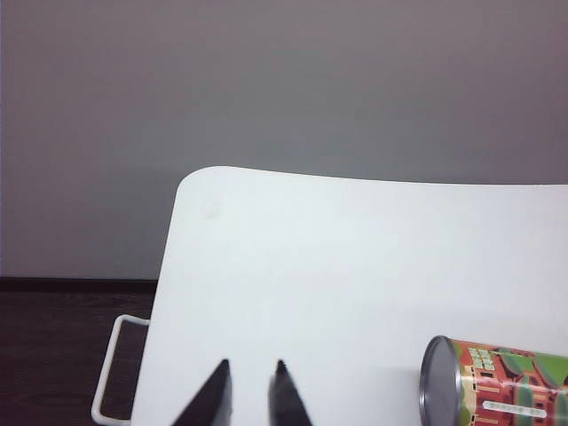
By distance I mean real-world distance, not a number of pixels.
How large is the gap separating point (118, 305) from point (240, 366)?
106.4cm

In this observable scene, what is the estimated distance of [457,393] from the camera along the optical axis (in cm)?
22.1

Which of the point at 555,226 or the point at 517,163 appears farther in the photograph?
the point at 517,163

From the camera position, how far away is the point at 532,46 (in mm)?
695

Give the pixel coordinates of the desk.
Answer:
[337,267]

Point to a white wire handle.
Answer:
(104, 371)

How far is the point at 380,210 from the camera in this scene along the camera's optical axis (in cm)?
43.1

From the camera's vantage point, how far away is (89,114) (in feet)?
2.481

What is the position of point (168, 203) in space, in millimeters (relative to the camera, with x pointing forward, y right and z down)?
(928, -284, -24)

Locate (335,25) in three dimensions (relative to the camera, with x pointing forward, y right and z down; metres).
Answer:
(0.654, 0.070, -0.305)

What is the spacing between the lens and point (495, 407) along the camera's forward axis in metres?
0.216

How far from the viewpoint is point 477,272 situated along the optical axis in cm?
37.5

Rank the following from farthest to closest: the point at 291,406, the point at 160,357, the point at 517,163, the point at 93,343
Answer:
the point at 93,343 > the point at 517,163 > the point at 160,357 > the point at 291,406

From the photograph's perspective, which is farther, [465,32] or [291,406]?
[465,32]

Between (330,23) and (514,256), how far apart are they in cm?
46.0

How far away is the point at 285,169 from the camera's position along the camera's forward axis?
861 millimetres

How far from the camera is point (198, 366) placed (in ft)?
0.932

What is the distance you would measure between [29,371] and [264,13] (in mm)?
1052

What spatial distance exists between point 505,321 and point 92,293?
1.205 meters
